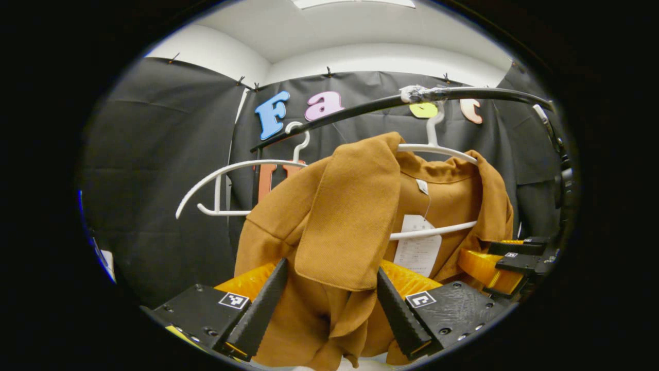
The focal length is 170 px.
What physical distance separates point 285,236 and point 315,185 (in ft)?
0.159

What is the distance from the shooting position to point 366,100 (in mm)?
710

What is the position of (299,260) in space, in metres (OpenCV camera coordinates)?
(-0.021, 0.051, 0.095)

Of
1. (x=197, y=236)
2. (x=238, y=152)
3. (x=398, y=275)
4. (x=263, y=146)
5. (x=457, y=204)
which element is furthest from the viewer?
(x=238, y=152)

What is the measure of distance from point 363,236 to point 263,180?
80.9 centimetres

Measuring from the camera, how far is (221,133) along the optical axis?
722 mm

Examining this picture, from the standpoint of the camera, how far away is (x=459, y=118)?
1.834ft

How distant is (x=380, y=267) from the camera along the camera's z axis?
110mm

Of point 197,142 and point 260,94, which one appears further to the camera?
point 260,94

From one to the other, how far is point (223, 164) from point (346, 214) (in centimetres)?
89.1

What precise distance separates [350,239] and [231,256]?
0.928 m

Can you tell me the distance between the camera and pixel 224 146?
0.748m

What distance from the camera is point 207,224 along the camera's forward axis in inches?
25.21

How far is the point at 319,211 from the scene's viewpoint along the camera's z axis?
0.107 m

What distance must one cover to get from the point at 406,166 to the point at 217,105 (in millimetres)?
1044

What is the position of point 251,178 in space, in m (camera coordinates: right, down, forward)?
(-0.439, -0.067, 0.819)

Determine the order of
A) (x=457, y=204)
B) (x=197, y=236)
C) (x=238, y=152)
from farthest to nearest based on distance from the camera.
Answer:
1. (x=238, y=152)
2. (x=197, y=236)
3. (x=457, y=204)

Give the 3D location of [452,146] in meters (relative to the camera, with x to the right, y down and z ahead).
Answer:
(0.538, -0.219, 0.580)

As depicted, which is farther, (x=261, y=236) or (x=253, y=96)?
(x=253, y=96)

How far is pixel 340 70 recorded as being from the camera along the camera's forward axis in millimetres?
775

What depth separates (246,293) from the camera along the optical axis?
6.9 cm

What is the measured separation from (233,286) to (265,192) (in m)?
0.786

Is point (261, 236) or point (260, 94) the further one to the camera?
point (260, 94)
